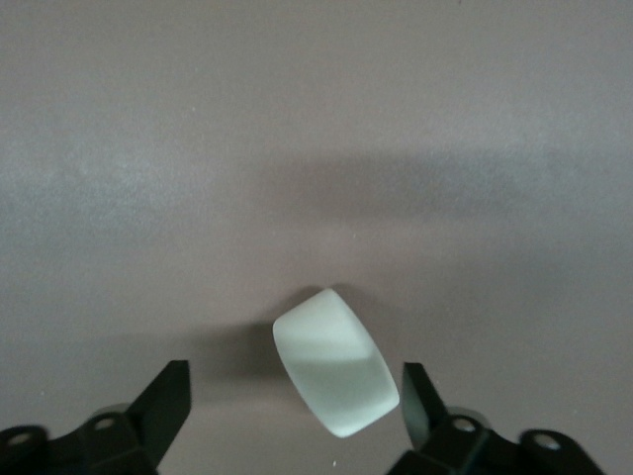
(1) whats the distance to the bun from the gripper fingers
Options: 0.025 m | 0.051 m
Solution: 0.025 m
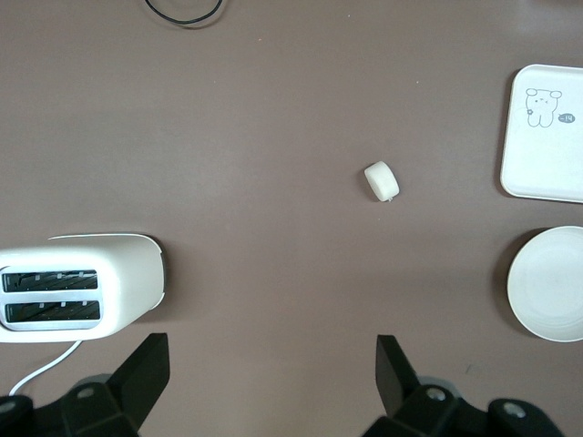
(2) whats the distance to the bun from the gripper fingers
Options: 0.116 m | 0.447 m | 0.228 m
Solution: 0.447 m
